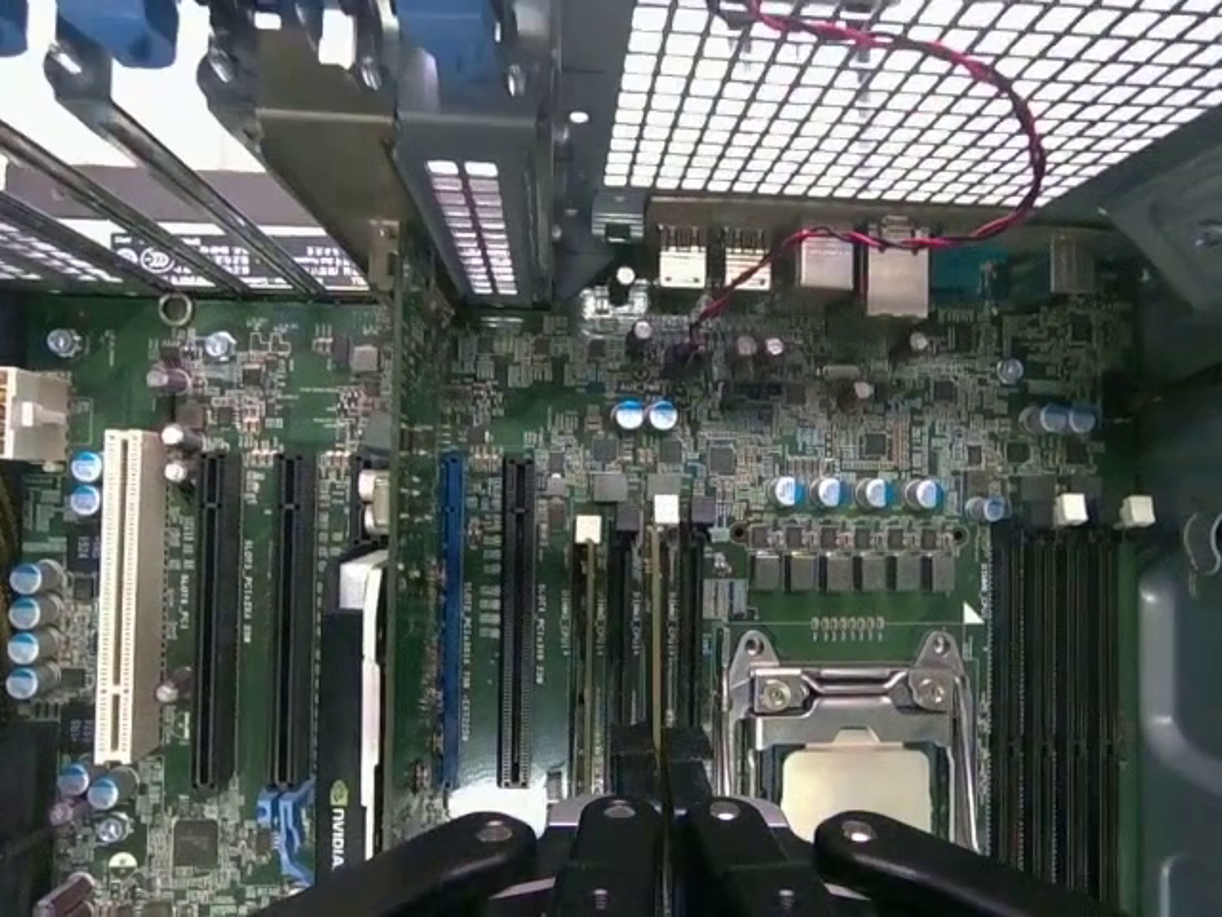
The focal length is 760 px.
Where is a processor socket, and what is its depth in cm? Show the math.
Pixel: (841, 765)
Edge pixels: (720, 738), (974, 741)
Apparent size = √((974 − 720)² + (741 − 738)²) = 254 px
Real size ≈ 7.4 cm
Distance from the camera = focal length × real size / apparent size = 760 × 7.4 / 254 = 22.1 cm
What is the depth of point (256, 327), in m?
0.211
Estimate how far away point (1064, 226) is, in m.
0.197
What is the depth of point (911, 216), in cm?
19.4
